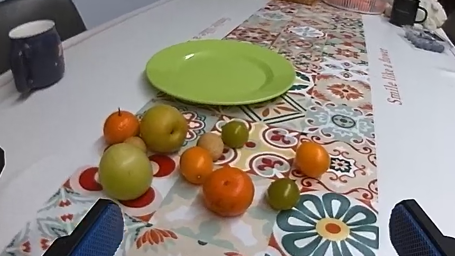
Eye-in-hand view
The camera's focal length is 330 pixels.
Which is shorter in length in real life, the black mug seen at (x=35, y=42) or the largest orange seen at (x=229, y=190)?

the largest orange

In the wrist camera image, does the green plate seen at (x=209, y=71) need to be moved right or left to be at the black mug?

left

Tell me whether the largest orange seen at (x=229, y=190) needs to go down or up in the image to reach the black mug.

up

Camera directions only: what left/right, up/down and forward/back move takes the largest orange seen at (x=229, y=190) to the green plate seen at (x=209, y=71)? Give it in millimeters.

left 52 mm, up 120 mm, forward 247 mm

Compared with the largest orange seen at (x=229, y=190), is the black mug closer to the camera or farther from it?

farther

